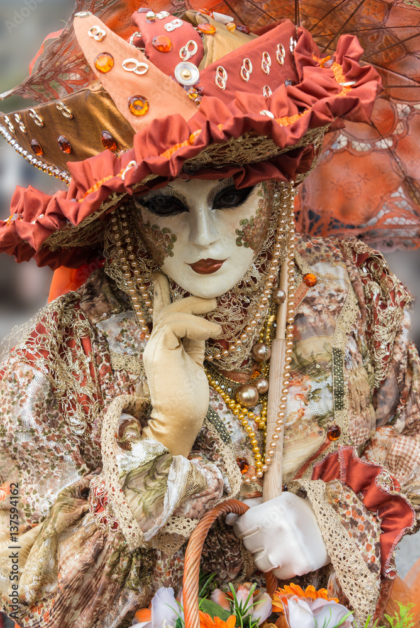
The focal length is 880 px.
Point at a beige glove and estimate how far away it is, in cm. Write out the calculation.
Pixel: (178, 368)
Endpoints: (165, 276), (175, 454)
Apparent span = sqrt((175 - 165)**2 + (454 - 276)**2) = 178 px
Actual span ~ 20.8 cm
Distance from the camera = focal length * actual span / apparent span = 880 * 20.8 / 178 = 102.8 cm
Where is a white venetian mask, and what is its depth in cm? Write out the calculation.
Pixel: (205, 232)
Endpoints: (144, 239), (268, 221)
Apparent span = sqrt((268 - 144)**2 + (239 - 221)**2) = 125 px
Actual span ~ 14.9 cm
Distance from the camera = focal length * actual span / apparent span = 880 * 14.9 / 125 = 104.9 cm
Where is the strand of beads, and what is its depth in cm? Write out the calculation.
Pixel: (289, 329)
Endpoints: (264, 472), (292, 188)
Apparent span = sqrt((292 - 264)**2 + (472 - 188)**2) = 285 px
Actual span ~ 36.9 cm
Distance from the camera = focal length * actual span / apparent span = 880 * 36.9 / 285 = 113.9 cm
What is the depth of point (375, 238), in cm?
131.1
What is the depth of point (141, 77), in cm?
92.2
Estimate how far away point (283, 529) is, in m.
1.040
